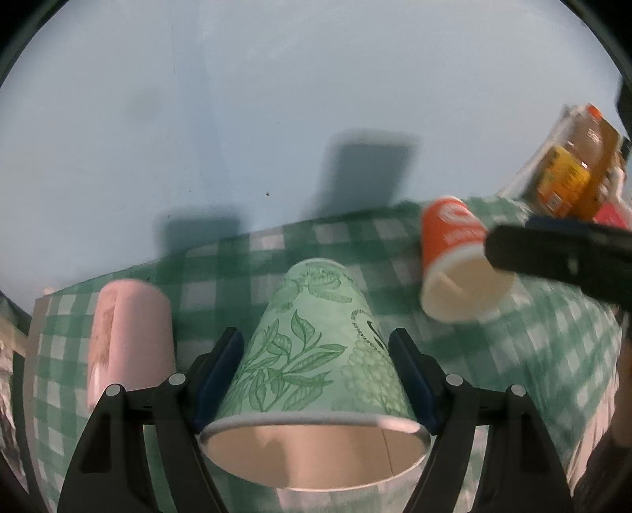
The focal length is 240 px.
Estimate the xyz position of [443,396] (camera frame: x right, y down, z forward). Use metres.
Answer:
(0.042, 0.043, 0.064)

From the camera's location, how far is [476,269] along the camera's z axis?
158 millimetres

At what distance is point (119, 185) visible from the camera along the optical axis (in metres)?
0.160

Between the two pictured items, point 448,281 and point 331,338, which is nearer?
point 331,338

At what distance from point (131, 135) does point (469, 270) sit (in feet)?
0.955

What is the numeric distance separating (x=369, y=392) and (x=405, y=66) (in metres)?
0.238

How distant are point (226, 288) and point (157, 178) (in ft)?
0.405

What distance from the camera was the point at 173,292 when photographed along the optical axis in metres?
0.207

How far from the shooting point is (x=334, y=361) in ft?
0.250

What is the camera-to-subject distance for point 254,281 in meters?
0.227

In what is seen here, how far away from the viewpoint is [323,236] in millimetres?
272

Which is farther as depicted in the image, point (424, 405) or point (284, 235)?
point (284, 235)

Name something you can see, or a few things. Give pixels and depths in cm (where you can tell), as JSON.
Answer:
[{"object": "yellow label", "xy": [573, 170]}, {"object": "orange cup", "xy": [450, 245], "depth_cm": 17.3}, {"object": "pink cup", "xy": [130, 339], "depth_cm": 12.3}, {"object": "green cup", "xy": [316, 355], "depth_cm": 7.8}]

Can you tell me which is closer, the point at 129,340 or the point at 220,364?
the point at 220,364

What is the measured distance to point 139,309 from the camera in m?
0.145

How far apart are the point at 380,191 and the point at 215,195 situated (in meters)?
0.183

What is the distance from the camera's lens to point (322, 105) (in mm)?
171

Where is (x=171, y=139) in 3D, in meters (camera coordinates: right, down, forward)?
(-0.117, -0.103, 0.153)
